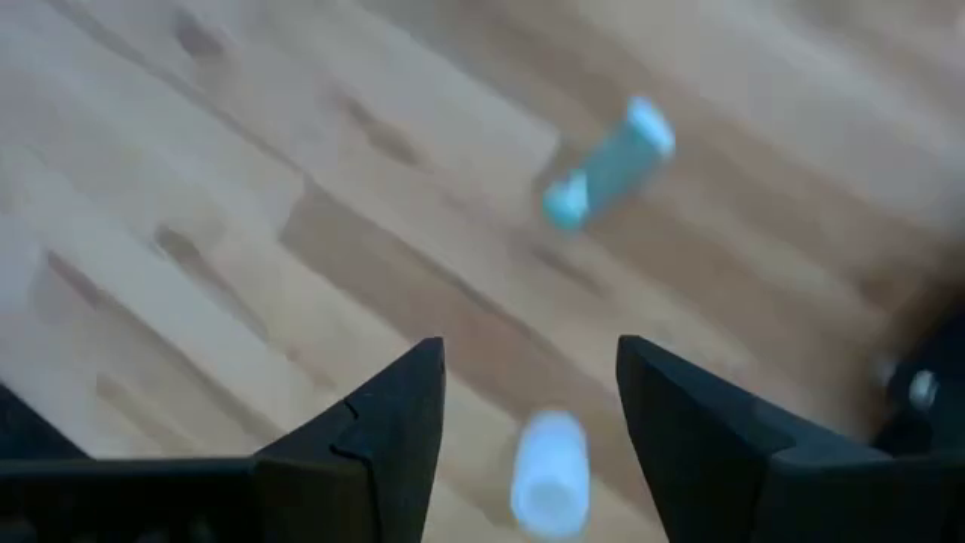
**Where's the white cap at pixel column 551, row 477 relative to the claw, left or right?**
Right!

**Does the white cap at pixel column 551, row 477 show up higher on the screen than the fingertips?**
No.

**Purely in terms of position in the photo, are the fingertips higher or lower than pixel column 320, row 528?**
In the photo, the fingertips appear higher than pixel column 320, row 528.

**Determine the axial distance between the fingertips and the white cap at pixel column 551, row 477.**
That'd be 5.7 centimeters.

